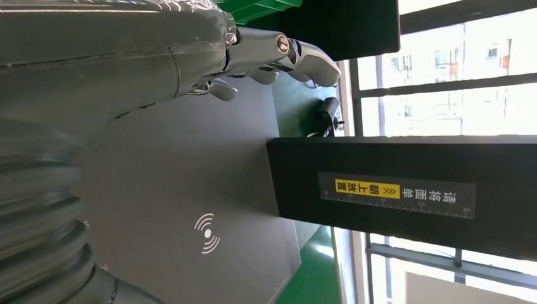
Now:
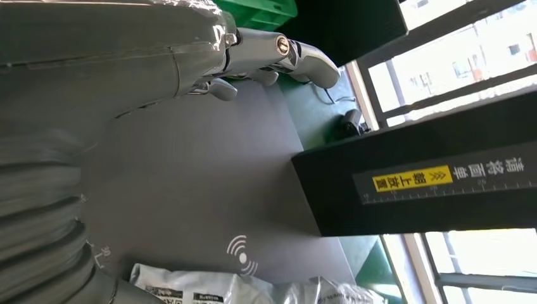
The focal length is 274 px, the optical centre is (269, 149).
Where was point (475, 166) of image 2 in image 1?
[420, 190]
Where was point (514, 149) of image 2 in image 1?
[453, 185]
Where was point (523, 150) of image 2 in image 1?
[460, 187]
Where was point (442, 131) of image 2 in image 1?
[404, 155]
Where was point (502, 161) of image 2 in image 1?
[441, 192]
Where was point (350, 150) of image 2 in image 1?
[322, 151]
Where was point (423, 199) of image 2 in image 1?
[372, 206]
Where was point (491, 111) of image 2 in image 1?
[446, 149]
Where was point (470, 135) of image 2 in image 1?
[424, 164]
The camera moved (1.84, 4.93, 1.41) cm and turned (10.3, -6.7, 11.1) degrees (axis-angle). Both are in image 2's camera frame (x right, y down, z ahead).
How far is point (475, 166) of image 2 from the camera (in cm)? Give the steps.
Same point in image 1: (420, 190)
Lens distortion: small
With the camera's turn undone = (420, 190) rotated by (-10.3, 6.7, -11.1) degrees = (482, 210)
Parallax in y = 210 − 166 = 44 px
Pixels from centre = 210 − 149 = 61 px
Depth = (focal length × move down − pixels from centre × move ahead) / parallax = (274 × 4.93 − 61 × 1.41) / 44 = (1350.82 − 86.01) / 44 = 1264.81 / 44 = 28.7 cm
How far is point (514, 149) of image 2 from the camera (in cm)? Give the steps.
Same point in image 1: (453, 185)
Lens distortion: small
With the camera's turn undone = (453, 185) rotated by (-10.3, 6.7, -11.1) degrees = (520, 198)
Parallax in y = 198 − 149 = 49 px
Pixels from centre = 198 − 149 = 49 px
Depth = (focal length × move down − pixels from centre × move ahead) / parallax = (274 × 4.93 − 49 × 1.41) / 49 = (1350.82 − 69.09) / 49 = 1281.73 / 49 = 26.2 cm
